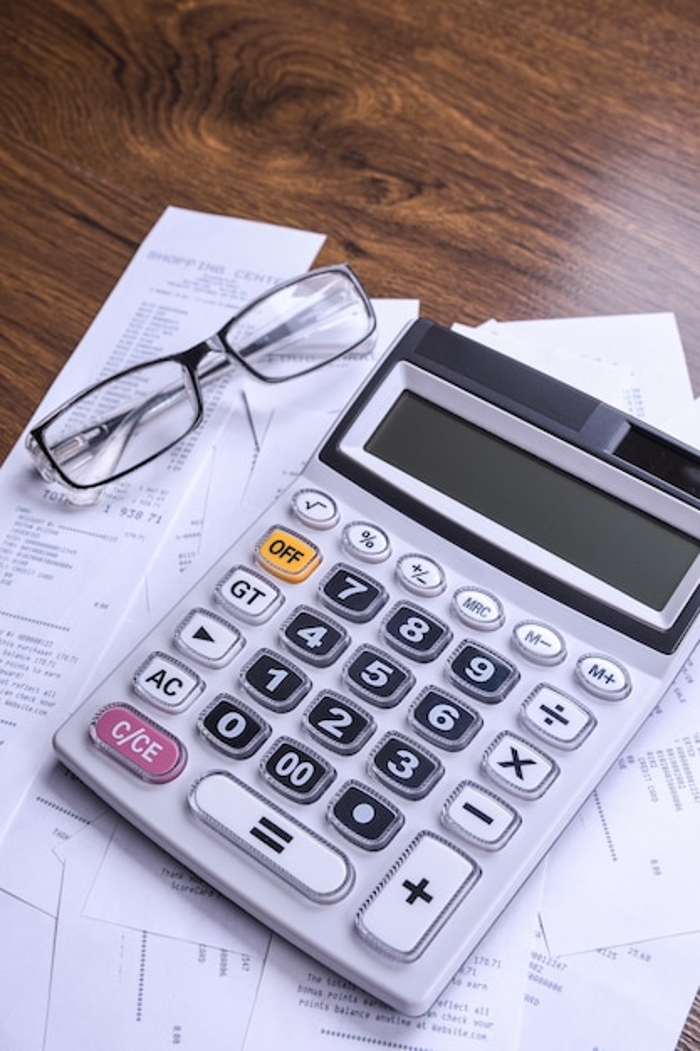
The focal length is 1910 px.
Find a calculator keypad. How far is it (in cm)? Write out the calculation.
Location: (363, 719)
Edges: (141, 664), (559, 769)
Span in the image = √((559 − 141)² + (769 − 664)²) = 431 px
Actual span ≈ 13.3 cm
Distance = focal length × actual span ÷ span in the image = 1910 × 13.3 ÷ 431 = 58.9 cm
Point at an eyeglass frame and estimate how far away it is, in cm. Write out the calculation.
Location: (193, 378)
Edges: (36, 462), (365, 291)
Span in the image = √((365 − 36)² + (462 − 291)²) = 371 px
Actual span ≈ 13.4 cm
Distance = focal length × actual span ÷ span in the image = 1910 × 13.4 ÷ 371 = 69.0 cm
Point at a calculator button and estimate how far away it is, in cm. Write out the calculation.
Location: (271, 836)
Edges: (195, 783), (348, 890)
Span in the image = √((348 − 195)² + (890 − 783)²) = 187 px
Actual span ≈ 5.6 cm
Distance = focal length × actual span ÷ span in the image = 1910 × 5.6 ÷ 187 = 57.2 cm
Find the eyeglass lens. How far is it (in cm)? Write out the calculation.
Location: (123, 423)
Edges: (56, 462), (190, 383)
Span in the image = √((190 − 56)² + (462 − 383)²) = 156 px
Actual span ≈ 5.6 cm
Distance = focal length × actual span ÷ span in the image = 1910 × 5.6 ÷ 156 = 68.6 cm
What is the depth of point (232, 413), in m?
0.70
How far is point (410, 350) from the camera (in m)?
0.65
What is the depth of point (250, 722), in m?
0.59
